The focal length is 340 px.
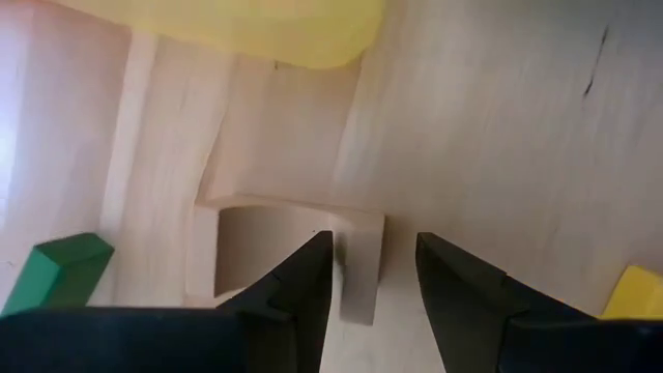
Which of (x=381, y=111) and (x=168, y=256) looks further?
(x=168, y=256)

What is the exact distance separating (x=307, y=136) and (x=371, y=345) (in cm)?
8.4

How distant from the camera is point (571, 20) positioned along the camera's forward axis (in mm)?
107

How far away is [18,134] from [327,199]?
0.144 meters

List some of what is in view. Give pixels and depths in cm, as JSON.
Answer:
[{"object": "yellow block", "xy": [637, 292], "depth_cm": 10.3}, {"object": "green block", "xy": [52, 275], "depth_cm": 12.3}, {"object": "pale wood-coloured arch block", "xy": [295, 211], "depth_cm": 12.7}]

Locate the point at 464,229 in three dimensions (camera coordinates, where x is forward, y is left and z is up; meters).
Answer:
(0.119, -0.046, -0.014)

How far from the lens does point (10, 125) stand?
0.488 feet

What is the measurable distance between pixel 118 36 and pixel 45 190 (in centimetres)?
7.6

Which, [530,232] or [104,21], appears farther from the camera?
[104,21]

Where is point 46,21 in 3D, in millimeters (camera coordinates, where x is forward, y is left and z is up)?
(141, 122, 71)

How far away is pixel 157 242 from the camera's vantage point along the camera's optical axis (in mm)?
141

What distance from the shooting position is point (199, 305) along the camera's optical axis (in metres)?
0.140

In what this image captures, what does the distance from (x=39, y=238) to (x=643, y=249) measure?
0.789 ft

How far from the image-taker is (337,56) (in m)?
0.121

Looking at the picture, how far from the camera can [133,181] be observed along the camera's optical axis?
0.461ft

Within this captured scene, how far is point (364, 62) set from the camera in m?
0.120

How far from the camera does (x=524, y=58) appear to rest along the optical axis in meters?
0.111
